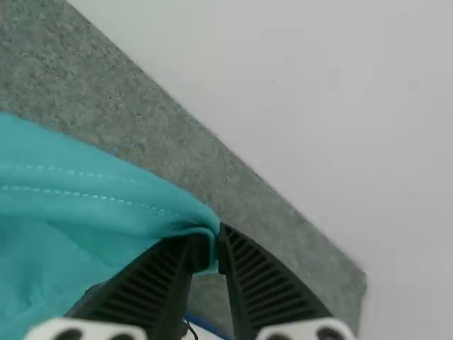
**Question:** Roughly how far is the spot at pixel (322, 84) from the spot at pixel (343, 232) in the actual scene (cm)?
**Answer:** 29.4 centimeters

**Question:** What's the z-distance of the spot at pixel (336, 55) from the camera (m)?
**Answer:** 0.349 meters

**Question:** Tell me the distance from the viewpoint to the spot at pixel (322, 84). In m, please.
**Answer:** 0.378 meters

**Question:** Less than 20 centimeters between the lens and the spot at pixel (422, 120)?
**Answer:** No

